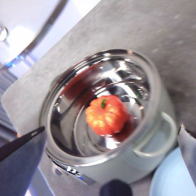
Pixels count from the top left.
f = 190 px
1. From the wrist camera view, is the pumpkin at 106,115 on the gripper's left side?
Yes.
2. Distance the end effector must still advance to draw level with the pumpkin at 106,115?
Approx. 19.2cm.
